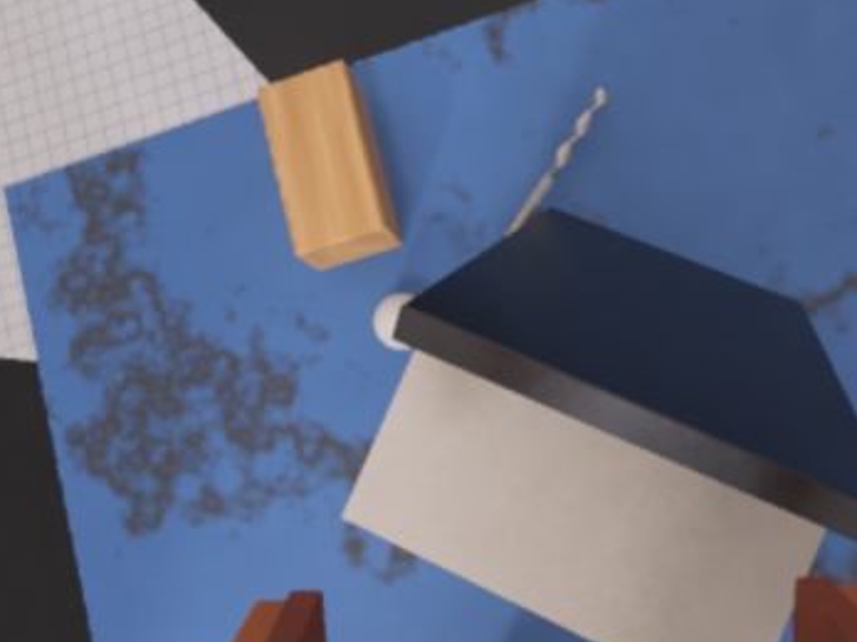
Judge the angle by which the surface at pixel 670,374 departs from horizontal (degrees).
65°
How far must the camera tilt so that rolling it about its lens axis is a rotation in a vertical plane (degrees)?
76°
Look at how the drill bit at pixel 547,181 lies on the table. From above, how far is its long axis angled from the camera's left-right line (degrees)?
56°
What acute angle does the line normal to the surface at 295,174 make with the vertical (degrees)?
0°
